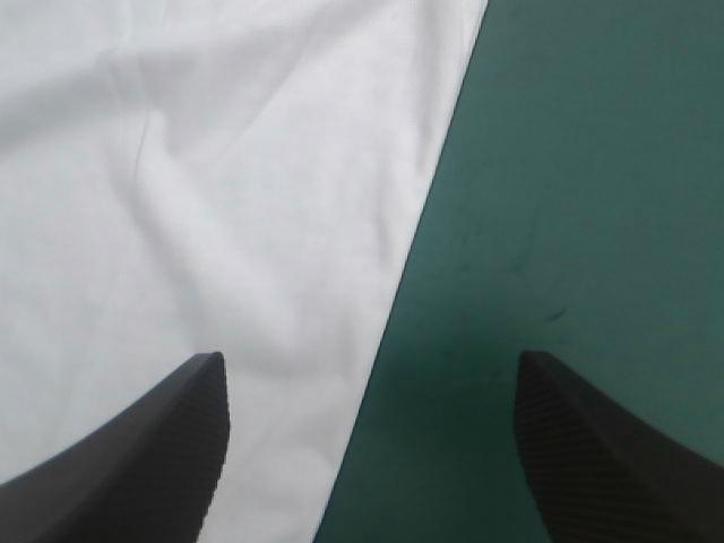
(1) Where along the depth axis is the spot at (x=361, y=428), counting from the camera, in m? Tell me briefly.
Solution: 0.227 m, roughly.
(2) Give me the range from the camera to the spot at (x=588, y=492). Give it in m. Tell me briefly.
Solution: Depth: 0.087 m.
(3) Find the depth of the spot at (x=661, y=291). Give it in m. Tell me briefly.
Solution: Around 0.213 m.
(4) Measure the spot at (x=361, y=428) to the spot at (x=621, y=125), straight line. Give it in m. Answer in a sentence.
Solution: It's about 0.160 m.
(5) Work out how far the spot at (x=179, y=296) is from the camera's viewpoint. Give it in m. Tell me briefly.
Solution: Roughly 0.249 m.
(6) what is distance of the spot at (x=621, y=125) to the camera
Give it in m. Tell me briefly.
Solution: Estimated at 0.224 m.
(7) Depth reading at the spot at (x=429, y=514), in m? Tell me briefly.
Solution: 0.217 m, roughly.
